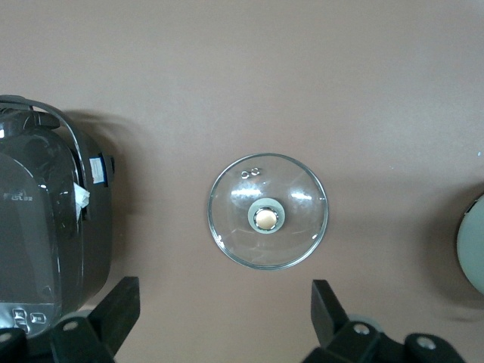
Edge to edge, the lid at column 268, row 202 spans 24.1cm.
